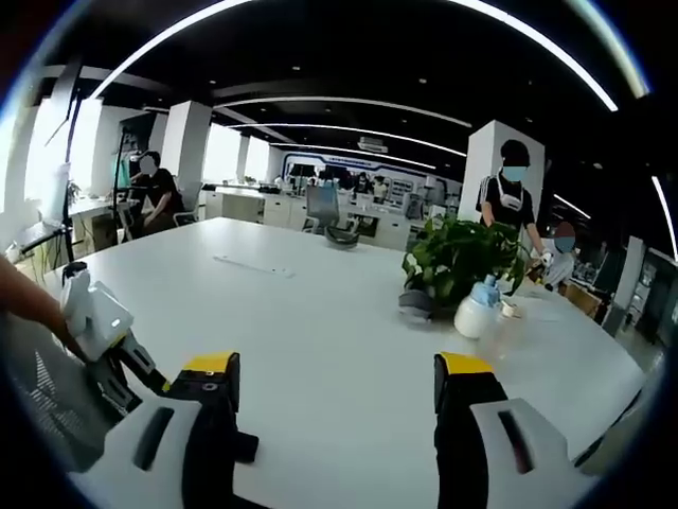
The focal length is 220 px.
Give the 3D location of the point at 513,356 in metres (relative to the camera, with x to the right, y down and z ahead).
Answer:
(0.450, 0.260, 0.394)

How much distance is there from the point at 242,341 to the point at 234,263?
408 millimetres

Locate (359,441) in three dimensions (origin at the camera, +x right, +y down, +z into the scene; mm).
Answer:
(30, 245, 217)

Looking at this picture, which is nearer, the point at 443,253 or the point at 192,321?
the point at 192,321

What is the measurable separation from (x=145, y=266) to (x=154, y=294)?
0.208 meters

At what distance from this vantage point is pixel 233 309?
0.464 metres

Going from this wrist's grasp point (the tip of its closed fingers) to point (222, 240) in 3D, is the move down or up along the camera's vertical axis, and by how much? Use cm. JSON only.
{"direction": "up", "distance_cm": 12.5}

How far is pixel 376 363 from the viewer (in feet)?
1.253

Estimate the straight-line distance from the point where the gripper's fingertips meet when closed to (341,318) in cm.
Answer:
40.0

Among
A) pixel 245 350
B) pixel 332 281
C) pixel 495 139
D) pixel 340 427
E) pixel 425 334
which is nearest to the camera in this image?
pixel 340 427

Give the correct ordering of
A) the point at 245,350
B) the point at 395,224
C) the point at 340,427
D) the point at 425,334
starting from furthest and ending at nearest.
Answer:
the point at 395,224, the point at 425,334, the point at 245,350, the point at 340,427

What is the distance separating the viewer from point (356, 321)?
20.13 inches

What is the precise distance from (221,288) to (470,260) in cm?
65.1

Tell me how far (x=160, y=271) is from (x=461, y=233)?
88.6 cm

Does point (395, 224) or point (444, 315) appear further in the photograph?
point (395, 224)

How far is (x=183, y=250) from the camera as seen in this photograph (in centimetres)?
72.6

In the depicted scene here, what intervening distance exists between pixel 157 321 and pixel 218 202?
3.541 m

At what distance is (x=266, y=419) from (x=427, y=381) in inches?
11.20

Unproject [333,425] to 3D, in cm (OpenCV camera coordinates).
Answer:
(-0.5, 23.1, 23.9)

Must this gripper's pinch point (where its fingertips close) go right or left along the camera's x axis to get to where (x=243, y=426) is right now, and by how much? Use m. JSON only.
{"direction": "left", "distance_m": 0.132}

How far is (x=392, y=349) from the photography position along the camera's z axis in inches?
16.82

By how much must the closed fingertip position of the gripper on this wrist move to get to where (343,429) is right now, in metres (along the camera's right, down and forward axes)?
(-0.002, 0.180, 0.106)

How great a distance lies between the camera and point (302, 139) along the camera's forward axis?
18.805ft

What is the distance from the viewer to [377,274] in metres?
0.851

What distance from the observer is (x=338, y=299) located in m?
0.605

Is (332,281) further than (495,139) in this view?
No

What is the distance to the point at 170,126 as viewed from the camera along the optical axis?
3264 mm
